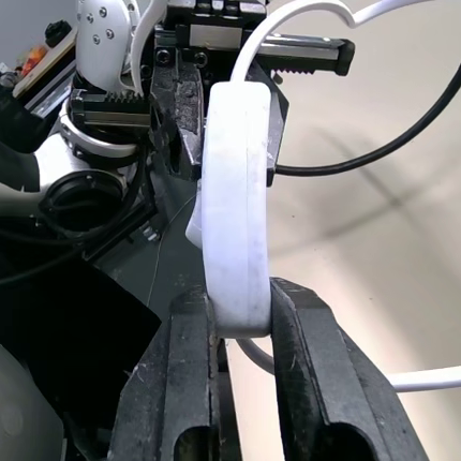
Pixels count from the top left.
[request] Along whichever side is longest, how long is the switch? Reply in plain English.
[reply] It comes to about 57 millimetres.
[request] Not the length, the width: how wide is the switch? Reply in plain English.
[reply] Around 14 millimetres, I'd say.
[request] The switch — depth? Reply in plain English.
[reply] Looks like 92 millimetres.
